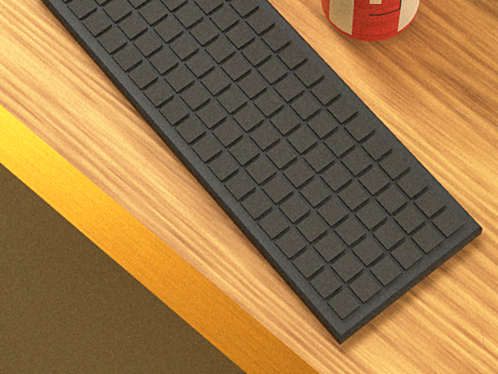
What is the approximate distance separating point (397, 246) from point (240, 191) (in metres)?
0.12

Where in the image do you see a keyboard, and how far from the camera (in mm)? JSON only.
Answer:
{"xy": [278, 147], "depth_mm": 1081}

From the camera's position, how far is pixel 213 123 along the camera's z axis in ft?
3.58

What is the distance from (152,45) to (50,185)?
1.530ft

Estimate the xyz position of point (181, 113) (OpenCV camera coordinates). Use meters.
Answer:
(-0.049, -0.053, 1.094)

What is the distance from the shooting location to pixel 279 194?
1.07 m

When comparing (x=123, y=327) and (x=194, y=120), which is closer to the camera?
(x=123, y=327)

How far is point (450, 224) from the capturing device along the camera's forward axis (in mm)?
1054

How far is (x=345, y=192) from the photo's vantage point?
1.07 meters

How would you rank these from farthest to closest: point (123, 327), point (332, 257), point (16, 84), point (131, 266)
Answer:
1. point (16, 84)
2. point (332, 257)
3. point (123, 327)
4. point (131, 266)

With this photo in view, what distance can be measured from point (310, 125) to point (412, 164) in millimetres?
78

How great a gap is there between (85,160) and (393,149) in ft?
0.73

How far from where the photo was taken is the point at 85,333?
0.84 metres

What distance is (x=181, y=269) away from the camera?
64.6 cm

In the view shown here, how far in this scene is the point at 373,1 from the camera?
1075 millimetres

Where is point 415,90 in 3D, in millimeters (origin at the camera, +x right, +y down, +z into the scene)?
(123, -71, 1116)

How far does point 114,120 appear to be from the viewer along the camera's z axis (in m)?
1.11

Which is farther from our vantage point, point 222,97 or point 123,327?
point 222,97
